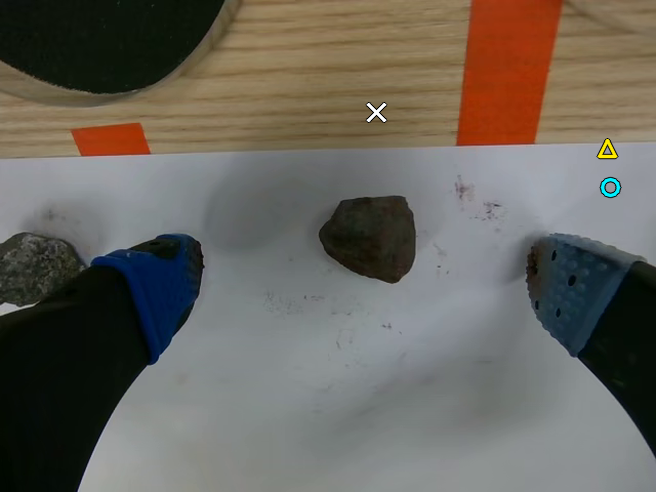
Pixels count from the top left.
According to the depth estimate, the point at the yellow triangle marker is 4 inches from the camera.
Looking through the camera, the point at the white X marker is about 4 inches away.
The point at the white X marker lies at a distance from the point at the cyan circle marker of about 3 inches.
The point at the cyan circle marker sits 4 inches from the camera.
